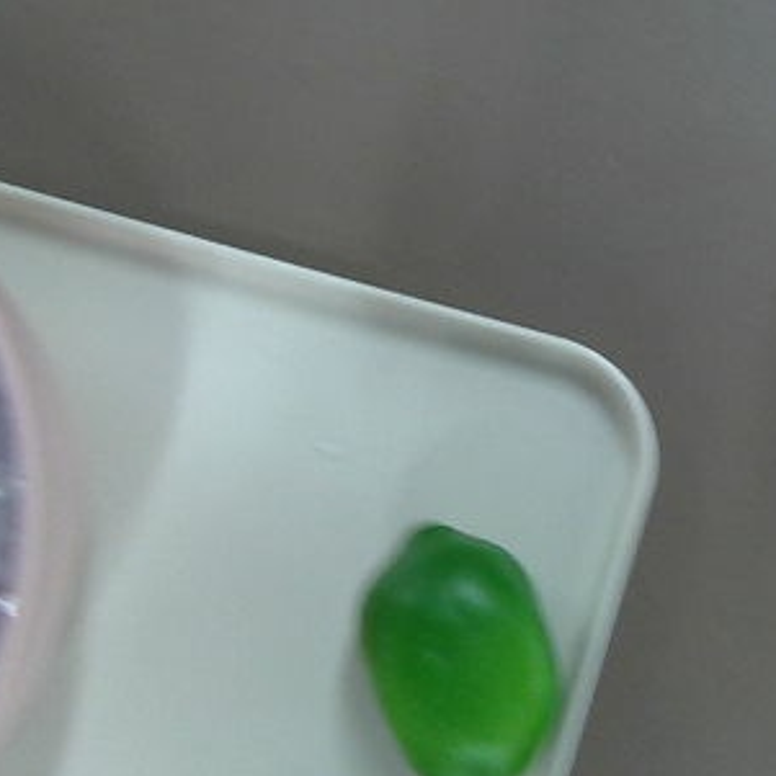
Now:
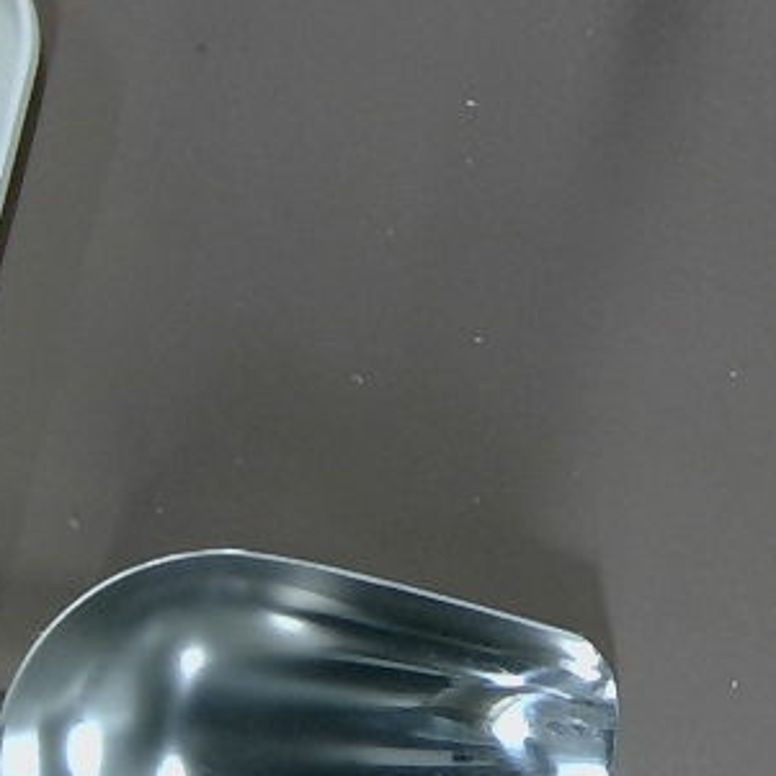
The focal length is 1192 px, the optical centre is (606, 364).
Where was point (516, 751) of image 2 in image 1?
out of view
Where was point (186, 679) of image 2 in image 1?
out of view
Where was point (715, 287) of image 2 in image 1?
out of view
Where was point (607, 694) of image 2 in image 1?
out of view
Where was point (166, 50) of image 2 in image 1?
[748, 465]
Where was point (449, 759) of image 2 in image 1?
out of view
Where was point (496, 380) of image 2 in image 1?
out of view
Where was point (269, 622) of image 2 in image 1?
out of view
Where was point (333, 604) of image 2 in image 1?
out of view
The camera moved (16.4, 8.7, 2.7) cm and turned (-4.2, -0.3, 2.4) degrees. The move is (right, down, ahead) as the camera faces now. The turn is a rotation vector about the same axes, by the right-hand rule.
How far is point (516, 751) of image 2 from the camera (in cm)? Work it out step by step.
Match in image 1: out of view, so can't triangulate
Estimated depth ≈ 31.2 cm
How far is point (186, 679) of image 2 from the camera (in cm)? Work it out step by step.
Match in image 1: out of view, so can't triangulate
Estimated depth ≈ 29.4 cm
